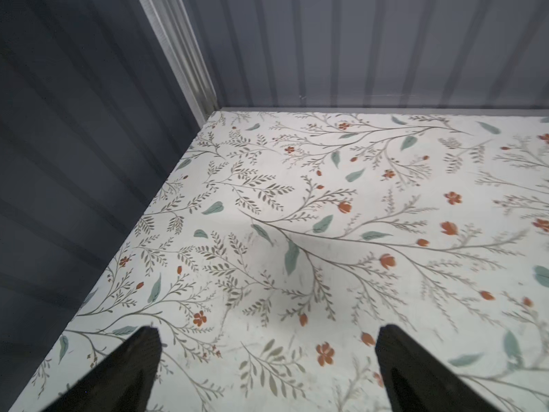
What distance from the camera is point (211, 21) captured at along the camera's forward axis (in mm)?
378

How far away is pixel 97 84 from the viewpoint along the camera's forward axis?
0.995 feet

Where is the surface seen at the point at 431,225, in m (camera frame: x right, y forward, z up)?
(0.167, 0.254, -0.019)

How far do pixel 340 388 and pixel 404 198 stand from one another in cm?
19.7

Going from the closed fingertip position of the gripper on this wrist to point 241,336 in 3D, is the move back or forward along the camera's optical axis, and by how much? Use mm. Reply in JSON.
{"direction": "forward", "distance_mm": 129}

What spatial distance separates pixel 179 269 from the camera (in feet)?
0.912

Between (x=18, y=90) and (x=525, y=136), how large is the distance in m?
0.584

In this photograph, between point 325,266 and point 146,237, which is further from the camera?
point 146,237

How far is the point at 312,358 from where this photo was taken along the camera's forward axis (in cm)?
20.5

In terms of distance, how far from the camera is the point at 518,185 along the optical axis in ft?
0.860

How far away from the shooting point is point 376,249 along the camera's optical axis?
25.0 cm

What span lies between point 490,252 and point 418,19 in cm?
27.8

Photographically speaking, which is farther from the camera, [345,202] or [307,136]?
[307,136]

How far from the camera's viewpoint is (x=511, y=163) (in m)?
0.279

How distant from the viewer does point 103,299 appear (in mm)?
272

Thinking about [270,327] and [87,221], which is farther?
[87,221]

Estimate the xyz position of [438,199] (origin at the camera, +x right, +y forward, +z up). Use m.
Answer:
(0.185, 0.269, 0.007)

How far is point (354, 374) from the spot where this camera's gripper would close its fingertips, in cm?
14.5

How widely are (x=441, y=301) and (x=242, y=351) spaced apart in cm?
18.7

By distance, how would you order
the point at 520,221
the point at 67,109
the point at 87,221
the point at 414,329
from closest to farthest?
the point at 414,329
the point at 520,221
the point at 67,109
the point at 87,221

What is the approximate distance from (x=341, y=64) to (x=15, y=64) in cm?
40.8

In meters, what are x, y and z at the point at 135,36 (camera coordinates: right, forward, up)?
(-0.214, 0.344, 0.243)

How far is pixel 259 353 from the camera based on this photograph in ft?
0.701

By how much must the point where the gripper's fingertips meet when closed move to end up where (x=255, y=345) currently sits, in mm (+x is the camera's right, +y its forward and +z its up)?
(-15, 123, -73)

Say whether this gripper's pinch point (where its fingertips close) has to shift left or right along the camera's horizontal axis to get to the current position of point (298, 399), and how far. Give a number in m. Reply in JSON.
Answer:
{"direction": "right", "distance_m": 0.023}

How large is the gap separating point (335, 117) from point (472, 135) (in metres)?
0.180

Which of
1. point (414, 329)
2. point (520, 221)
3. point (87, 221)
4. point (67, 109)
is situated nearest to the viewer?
point (414, 329)
